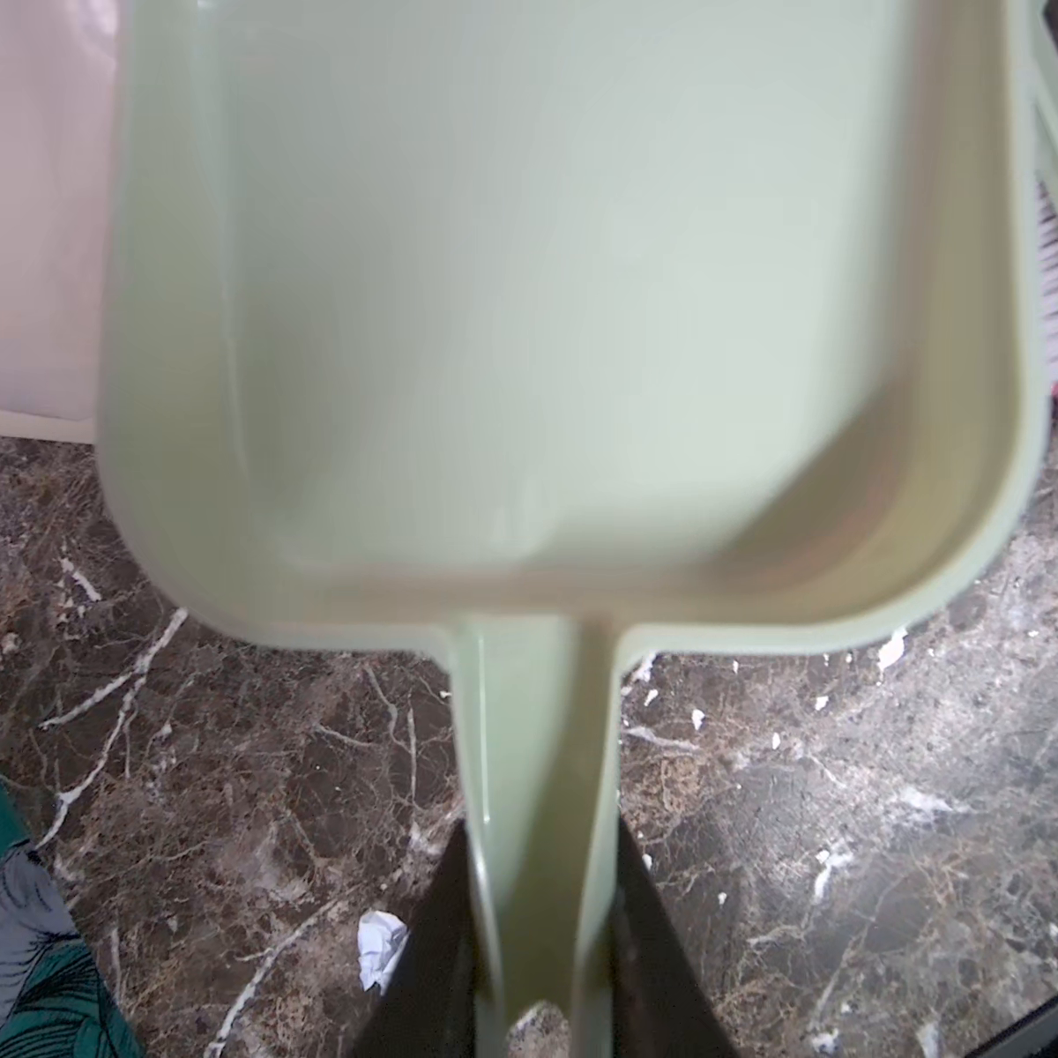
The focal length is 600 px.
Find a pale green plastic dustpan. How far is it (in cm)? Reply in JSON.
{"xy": [571, 343], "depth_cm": 9.0}
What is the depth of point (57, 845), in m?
0.380
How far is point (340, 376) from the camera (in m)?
0.097
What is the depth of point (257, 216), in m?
0.099
